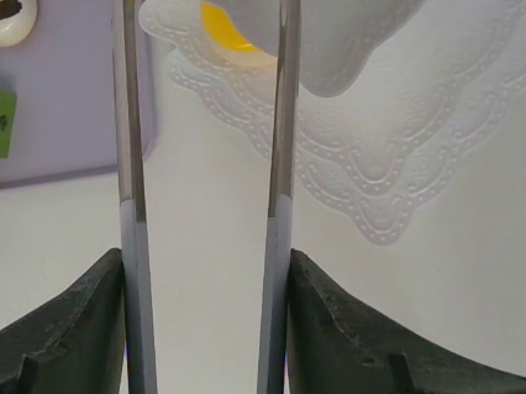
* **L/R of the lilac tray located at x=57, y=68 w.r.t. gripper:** left
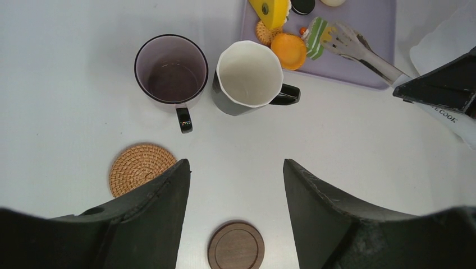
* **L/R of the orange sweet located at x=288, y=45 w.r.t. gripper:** right
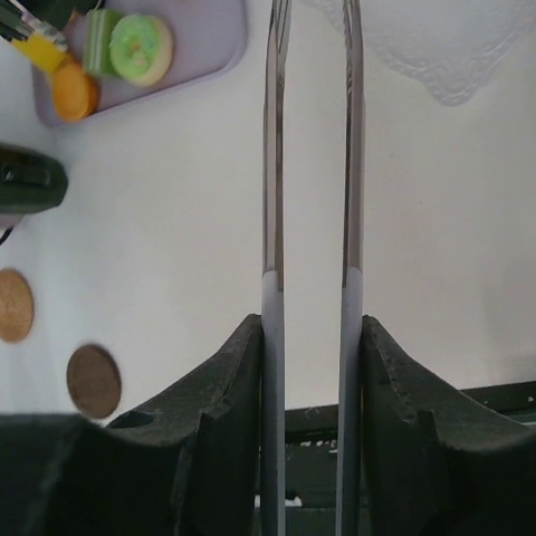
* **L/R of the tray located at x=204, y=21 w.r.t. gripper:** left
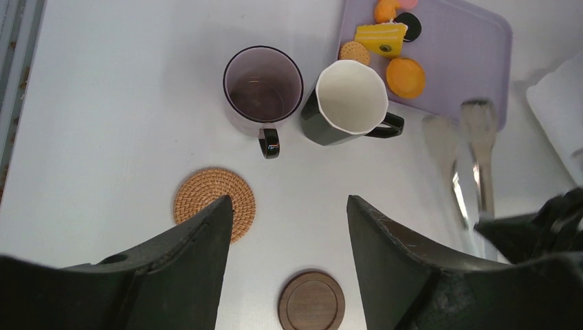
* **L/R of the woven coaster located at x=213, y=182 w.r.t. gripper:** left
